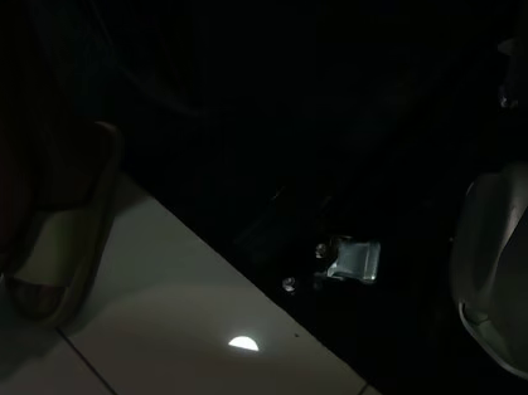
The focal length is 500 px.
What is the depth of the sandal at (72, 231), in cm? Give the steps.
Actual span ≈ 23.7 cm
Endpoints: (27, 319), (122, 138)
Span in pixels = √((122 - 27)² + (319 - 138)²) = 204 px
Depth = focal length × actual span / span in pixels = 500 × 23.7 / 204 = 58.1 cm
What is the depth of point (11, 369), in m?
0.558
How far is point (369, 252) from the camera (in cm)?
52.1
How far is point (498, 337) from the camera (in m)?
0.288
